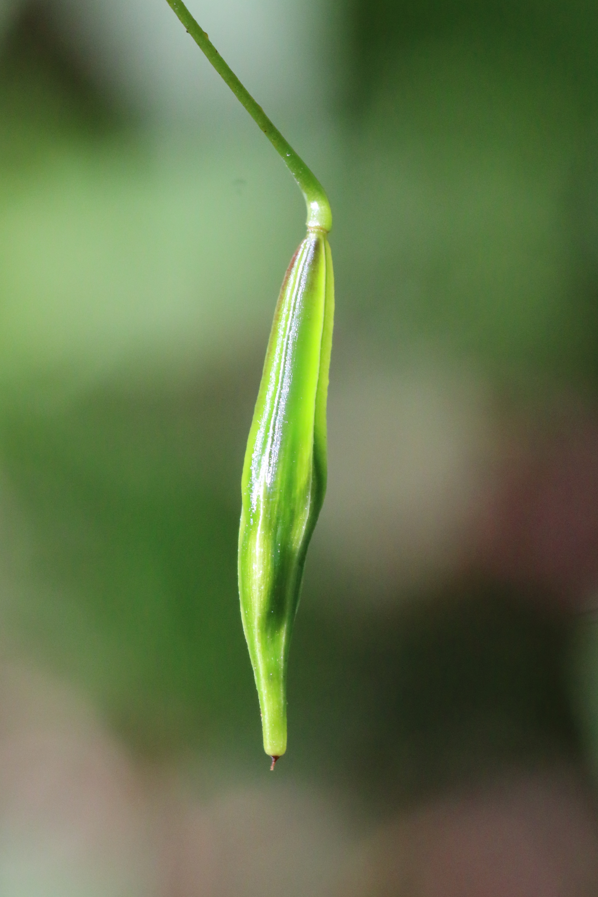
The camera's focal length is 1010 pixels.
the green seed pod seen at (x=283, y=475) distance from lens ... 0.04m
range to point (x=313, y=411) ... 0.04m
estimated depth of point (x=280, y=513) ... 0.04m
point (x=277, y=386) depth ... 0.04m
